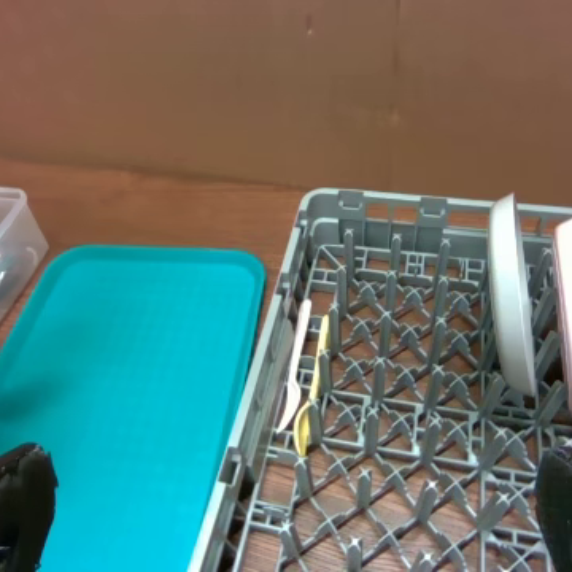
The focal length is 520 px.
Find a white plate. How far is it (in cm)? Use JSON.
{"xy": [509, 278], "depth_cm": 39.1}
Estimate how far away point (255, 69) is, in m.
0.64
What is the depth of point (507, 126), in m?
0.61
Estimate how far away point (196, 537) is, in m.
0.47
